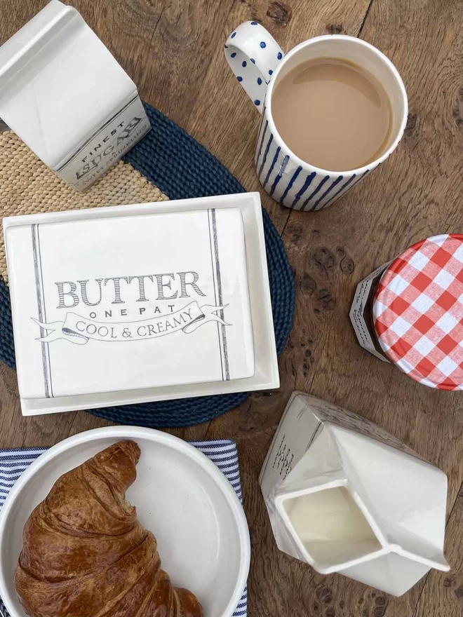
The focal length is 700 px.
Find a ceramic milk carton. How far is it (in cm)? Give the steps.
Position in the image: (353, 497)
Edge pixels: (278, 428), (446, 570)
Size in pixels = √((446 - 278)² + (570 - 428)²) = 220 px
Real size ≈ 12.2 cm
Distance from the camera = focal length · real size / size in pixels = 700 · 12.2 / 220 = 38.8 cm
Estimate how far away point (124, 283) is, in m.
0.394
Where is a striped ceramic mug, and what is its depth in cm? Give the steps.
Position in the image: (270, 145)
Edge pixels: (256, 22), (330, 204)
Size in pixels = √((330 - 256)² + (204 - 22)²) = 196 px
Real size ≈ 11.6 cm
Distance from the camera = focal length · real size / size in pixels = 700 · 11.6 / 196 = 41.4 cm
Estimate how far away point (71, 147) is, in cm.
39.8
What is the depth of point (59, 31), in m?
0.376
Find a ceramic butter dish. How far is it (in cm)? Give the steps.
Position in the image: (128, 301)
Edge pixels: (12, 309), (248, 294)
Size in pixels = √((248 - 12)² + (309 - 294)²) = 236 px
Real size ≈ 13.3 cm
Distance from the camera = focal length · real size / size in pixels = 700 · 13.3 / 236 = 39.4 cm
